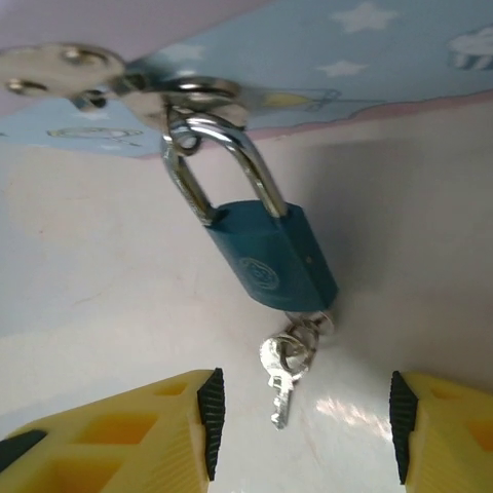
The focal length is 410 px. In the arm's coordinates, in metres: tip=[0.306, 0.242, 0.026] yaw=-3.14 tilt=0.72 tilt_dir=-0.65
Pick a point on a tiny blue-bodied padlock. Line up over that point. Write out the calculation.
Tiny blue-bodied padlock: pixel (271, 258)
Going straight down, the gripper lands at: (335, 374)
Error right in the picture ~ -0.001 m
Error up in the picture ~ 0.032 m
Picture right, in the arm's axes = (cos(yaw), sin(yaw)) = (cos(-3.14), sin(-3.14)) = (-1.000, -0.002)
Picture up, in the arm's axes = (-sin(yaw), cos(yaw)) = (0.002, -1.000)
Move = error right * picture right + error up * picture up = -0.001 * (-1.000, -0.002) + 0.032 * (0.002, -1.000) = (0.001, -0.032) m
New position = tip + move = (0.306, 0.242) + (0.001, -0.032) = (0.307, 0.210) m
Distance to move = sqrt(0.001**2 + (-0.032)**2) = 0.032 m
Lined up already (within 0.02 m)? 0.032 >= 0.02, so no
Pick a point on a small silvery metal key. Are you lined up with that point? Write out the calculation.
Small silvery metal key: pixel (281, 373)
Going straight down, the gripper lands at: (335, 374)
Error right in the picture ~ -0.017 m
Error up in the picture ~ -0.003 m
Picture right, in the arm's axes = (cos(yaw), sin(yaw)) = (cos(-3.14), sin(-3.14)) = (-1.000, -0.002)
Picture up, in the arm's axes = (-sin(yaw), cos(yaw)) = (0.002, -1.000)
Move = error right * picture right + error up * picture up = -0.017 * (-1.000, -0.002) + (-0.003) * (0.002, -1.000) = (0.017, 0.003) m
New position = tip + move = (0.306, 0.242) + (0.017, 0.003) = (0.323, 0.245) m
Distance to move = sqrt(0.017**2 + 0.003**2) = 0.017 m
Lined up (within 0.02 m)? 0.017 < 0.02, so yes
